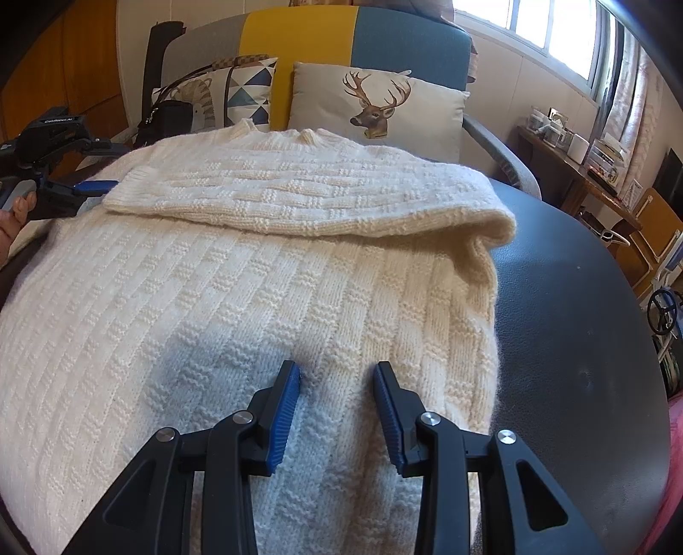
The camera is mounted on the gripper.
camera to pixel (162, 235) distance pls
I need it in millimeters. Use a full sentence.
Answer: The camera sees pixel (162, 235) at a depth of 168 mm.
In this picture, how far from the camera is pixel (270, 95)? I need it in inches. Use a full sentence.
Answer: Measured from the camera, pixel (270, 95) is 23.6 in away.
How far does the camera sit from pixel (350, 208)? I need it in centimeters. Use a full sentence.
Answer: The range from the camera to pixel (350, 208) is 17.9 cm.
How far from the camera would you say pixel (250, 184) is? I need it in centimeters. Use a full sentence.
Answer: Along the camera's viewing axis, pixel (250, 184) is 20.2 cm out.
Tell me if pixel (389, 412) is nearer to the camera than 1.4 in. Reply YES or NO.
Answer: NO
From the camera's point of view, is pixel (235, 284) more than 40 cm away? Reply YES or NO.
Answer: NO
